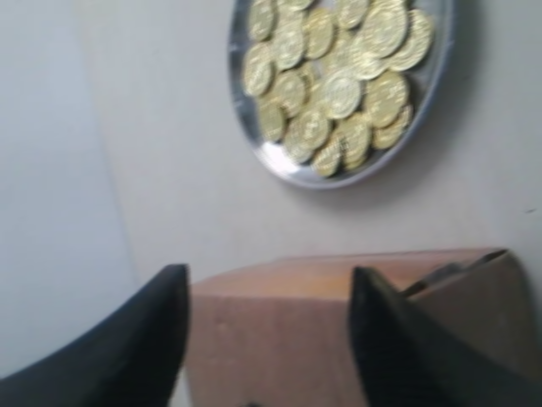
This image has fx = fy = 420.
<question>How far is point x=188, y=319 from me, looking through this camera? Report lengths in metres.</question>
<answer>0.117 metres</answer>
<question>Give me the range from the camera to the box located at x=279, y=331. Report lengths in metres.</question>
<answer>0.208 metres</answer>
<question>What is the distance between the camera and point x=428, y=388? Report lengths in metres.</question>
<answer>0.067 metres</answer>
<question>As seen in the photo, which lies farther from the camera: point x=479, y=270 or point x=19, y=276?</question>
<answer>point x=19, y=276</answer>
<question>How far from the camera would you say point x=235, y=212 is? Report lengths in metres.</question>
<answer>0.413 metres</answer>
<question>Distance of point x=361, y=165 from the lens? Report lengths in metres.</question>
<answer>0.277 metres</answer>
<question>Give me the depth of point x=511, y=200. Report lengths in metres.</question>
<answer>0.220 metres</answer>
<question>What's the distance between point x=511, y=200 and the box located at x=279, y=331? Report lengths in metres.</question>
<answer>0.138 metres</answer>
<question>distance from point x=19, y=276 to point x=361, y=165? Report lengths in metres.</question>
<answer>0.475 metres</answer>
